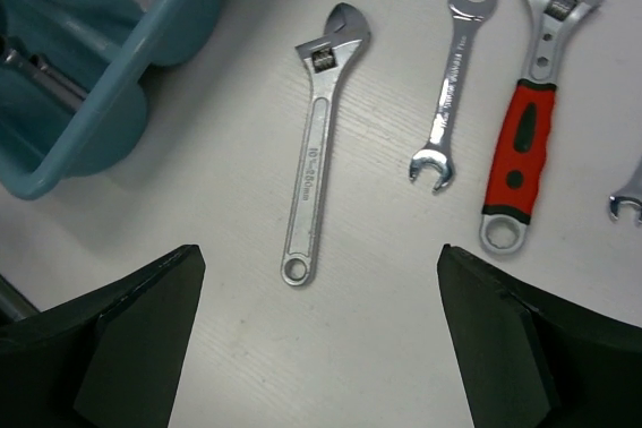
Query: Tell me whether the thin wrench at x=634, y=194 needs to go down or up in the image to reach the silver wrench at x=327, y=56.
Result: Up.
Query: Which sideways direction is away from the thin wrench at x=634, y=194 for the gripper, left or right?
Result: Left.
Query: Relative to the thin wrench at x=634, y=194, is the silver wrench at x=327, y=56 on the left or the right in the image?
Result: Left.
